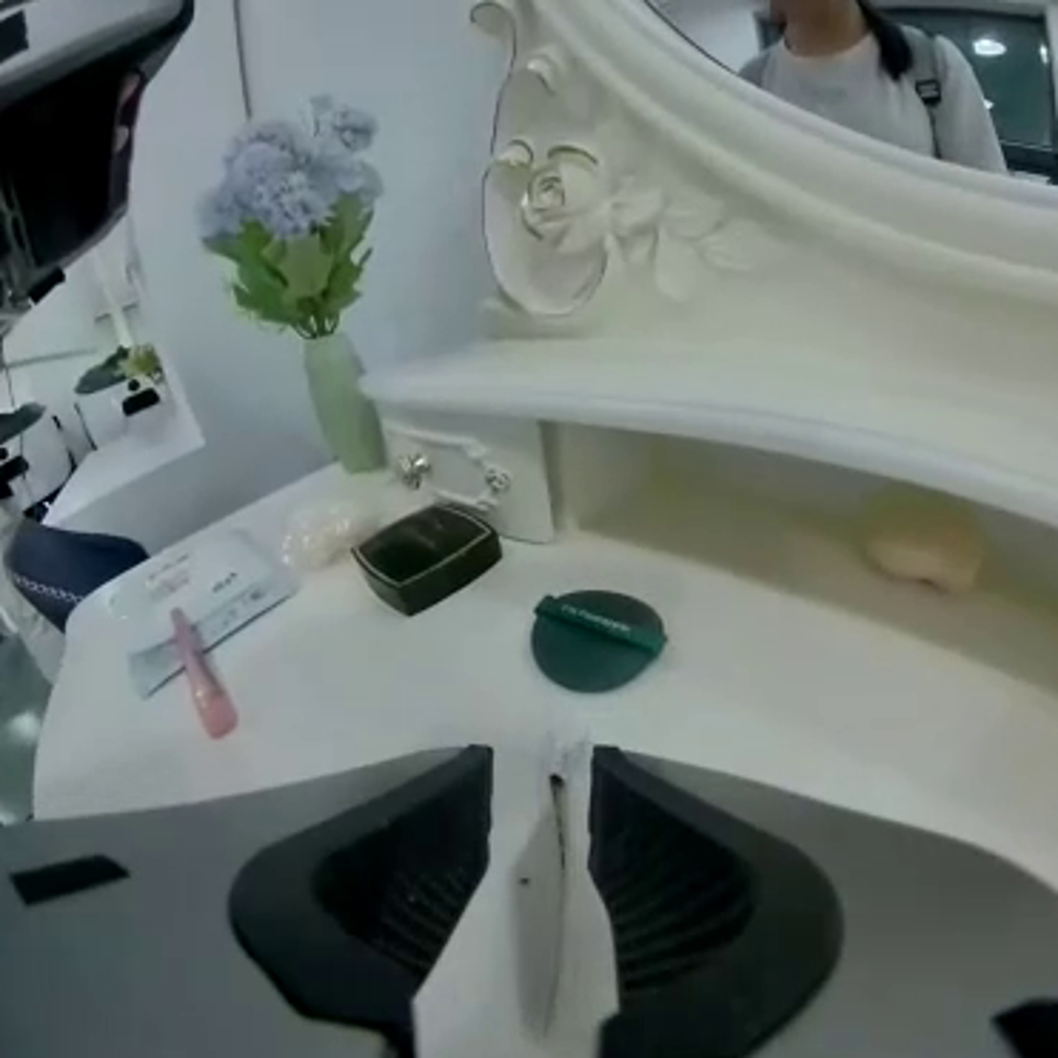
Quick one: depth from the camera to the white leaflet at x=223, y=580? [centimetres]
24.1 cm
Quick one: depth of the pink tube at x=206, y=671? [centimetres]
17.5 cm
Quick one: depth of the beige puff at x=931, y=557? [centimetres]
16.4 cm
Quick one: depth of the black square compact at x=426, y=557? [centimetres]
21.7 cm
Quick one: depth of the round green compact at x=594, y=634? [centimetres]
17.2 cm
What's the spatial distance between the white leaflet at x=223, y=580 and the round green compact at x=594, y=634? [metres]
0.242 m
